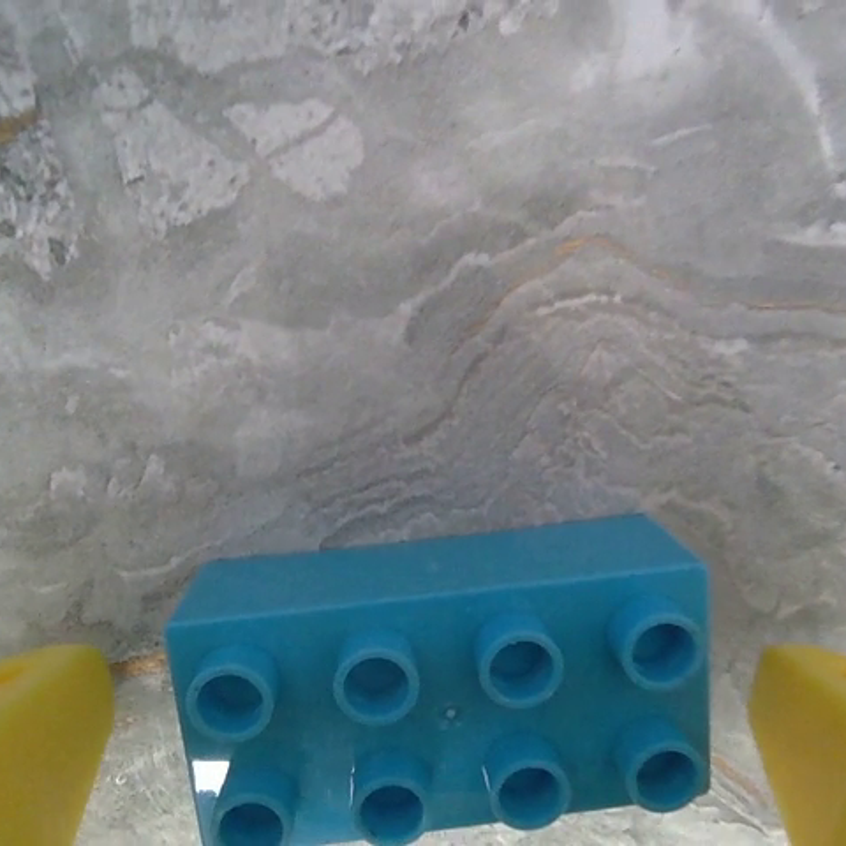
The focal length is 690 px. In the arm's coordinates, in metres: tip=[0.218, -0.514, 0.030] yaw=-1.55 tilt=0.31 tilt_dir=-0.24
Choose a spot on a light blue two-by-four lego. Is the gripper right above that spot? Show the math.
Light blue two-by-four lego: pixel (381, 695)
Spot straight below the gripper: (429, 684)
Error right in the image ≈ -0.007 m
Error up in the image ≈ 0.006 m
Image right, in the arm's axes = (cos(yaw), sin(yaw)) = (cos(-1.55), sin(-1.55)) = (0.021, -1.000)
Image up, in the arm's axes = (-sin(yaw), cos(yaw)) = (1.000, 0.021)
Move = error right × image right + error up × image up = -0.007 × (0.021, -1.000) + 0.006 × (1.000, 0.021) = (0.006, 0.007) m
New position = tip + move = (0.218, -0.514) + (0.006, 0.007) = (0.224, -0.507) m
Length of the move = √(0.006² + 0.007²) = 0.009 m
Lined up (within 0.02 m)? 0.009 < 0.02, so yes
